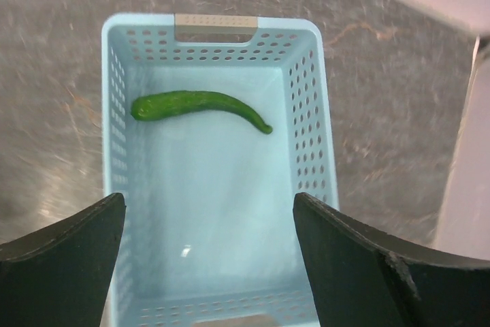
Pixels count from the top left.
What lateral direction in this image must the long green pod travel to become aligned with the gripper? right
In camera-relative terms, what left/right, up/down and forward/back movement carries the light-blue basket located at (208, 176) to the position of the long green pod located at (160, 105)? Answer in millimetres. left: 52 mm, up: 77 mm and back: 25 mm
